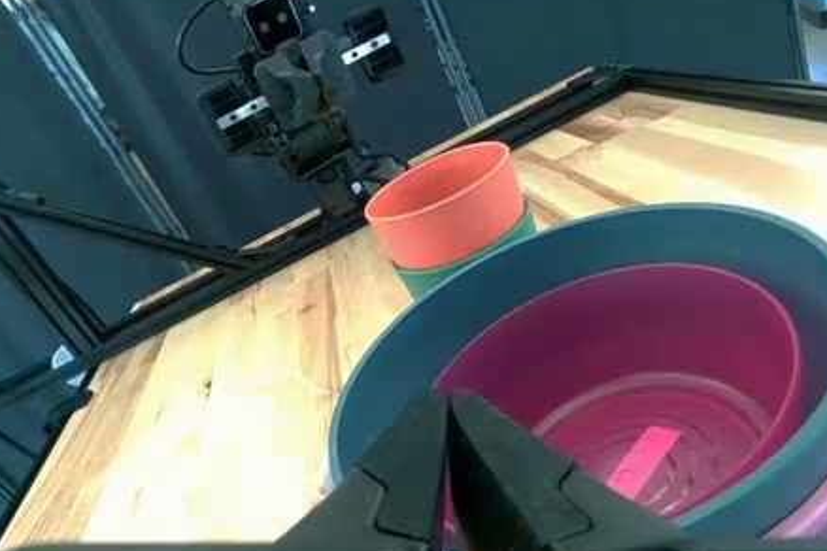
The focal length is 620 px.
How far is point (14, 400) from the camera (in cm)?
76.6
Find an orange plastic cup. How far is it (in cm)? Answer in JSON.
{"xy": [444, 210], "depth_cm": 28.0}
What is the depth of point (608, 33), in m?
1.390
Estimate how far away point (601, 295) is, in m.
0.219
